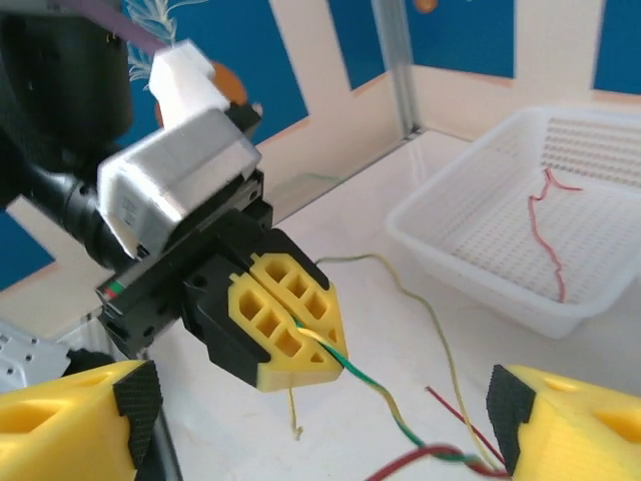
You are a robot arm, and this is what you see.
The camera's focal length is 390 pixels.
Is it the spot at [502, 63] or the spot at [159, 78] that's closer to the camera?
Comparing the spot at [502, 63] and the spot at [159, 78], the smaller distance from the camera belongs to the spot at [159, 78].
Estimate depth: the spot at [297, 454].
Measured from the camera, the spot at [297, 454] is 43.0 centimeters away.
So how far away from us is the spot at [549, 35] in this picture?
In this image, the depth of the spot at [549, 35] is roughly 56.3 centimeters.
What's the z-distance of the spot at [195, 274] from the camera?
In this image, the depth of the spot at [195, 274] is roughly 17.0 centimeters.
